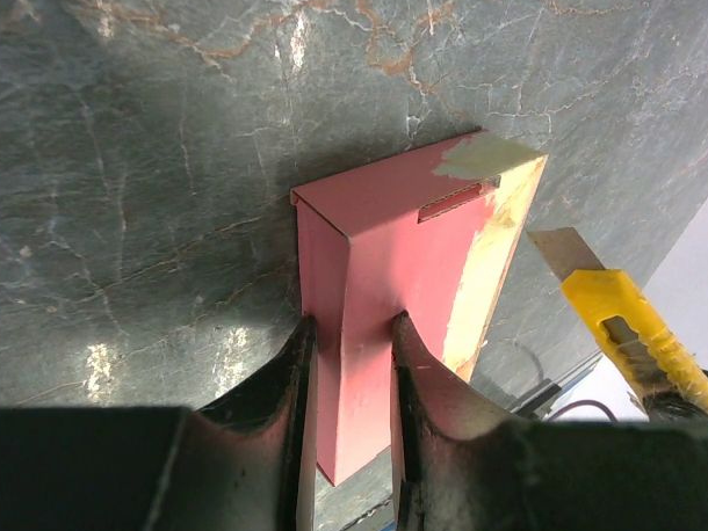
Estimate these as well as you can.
### I'd like the distance from the camera to the spot at (291,526). Report lengths in mm. Answer in a sentence.
The spot at (291,526) has a depth from the camera of 78 mm.

### How far is the spot at (472,286) from where the picture was taken? Report lengths in mm. Answer in a sentence.
The spot at (472,286) sits 165 mm from the camera.

### Tell me how far it is between the spot at (291,526) and the spot at (258,414). Report lengths in mm. Answer in a sentence.
Between the spot at (291,526) and the spot at (258,414), the distance is 21 mm.

### Please tell me the depth of the spot at (397,290) as seen from the camera. Report lengths in mm. Answer in a sentence.
The spot at (397,290) appears at a camera distance of 132 mm.

### How long would a straight line from the spot at (472,286) to the spot at (397,290) be? Report lengths in mm. Answer in a sentence.
As the crow flies, the spot at (472,286) to the spot at (397,290) is 45 mm.

### Which is farther away in this picture, the spot at (619,384) or the spot at (258,414)? Answer in a sentence.
Of the spot at (619,384) and the spot at (258,414), the one with the larger depth is the spot at (619,384).

